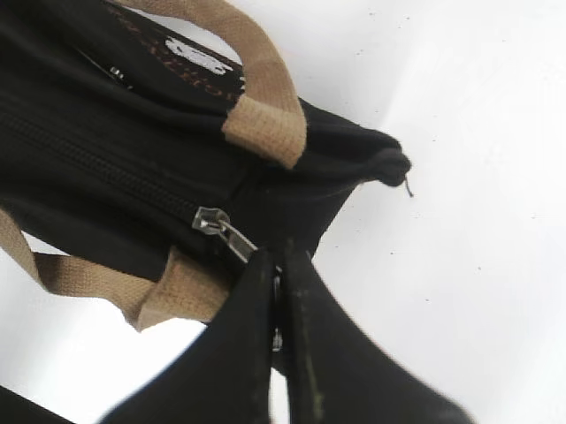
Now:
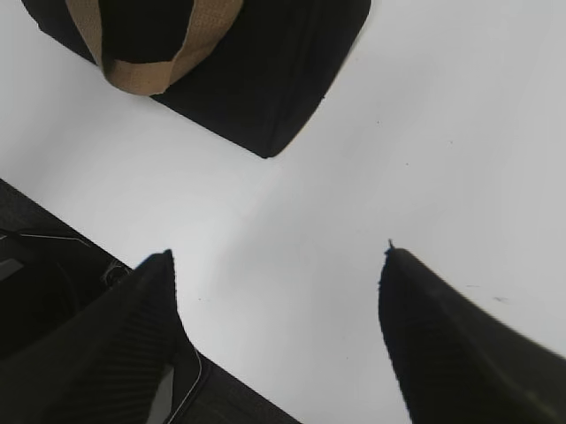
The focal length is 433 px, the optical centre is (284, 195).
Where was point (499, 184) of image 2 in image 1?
[530, 316]
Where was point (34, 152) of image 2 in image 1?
out of view
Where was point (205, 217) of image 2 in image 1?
hidden
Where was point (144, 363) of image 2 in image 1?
on the gripper
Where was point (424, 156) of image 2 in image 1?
[444, 293]
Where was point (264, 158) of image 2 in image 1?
hidden
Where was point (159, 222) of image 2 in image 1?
hidden
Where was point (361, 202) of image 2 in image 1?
hidden
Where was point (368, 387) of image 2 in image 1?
out of view
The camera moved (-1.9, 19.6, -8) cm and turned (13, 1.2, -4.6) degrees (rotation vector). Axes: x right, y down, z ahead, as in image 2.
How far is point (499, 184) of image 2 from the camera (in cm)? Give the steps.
Match in image 1: (530, 316)
Lens distortion: small
Without the rotation = (530, 316) rotated by (-13, -1.2, 4.6) degrees = (527, 451)
Shift in y = 451 - 184 = 267 px
Pixels from centre = 451 - 195 = 256 px
Depth = (focal length · move down - pixels from centre · move ahead) / shift = (433 · 19.6 - 256 · (-8)) / 267 = (8486.8 - (-2048)) / 267 = 10534.8 / 267 = 39.5 cm
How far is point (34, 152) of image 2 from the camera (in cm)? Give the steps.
Match in image 1: out of view, so can't triangulate
Estimated depth ≈ 37.5 cm
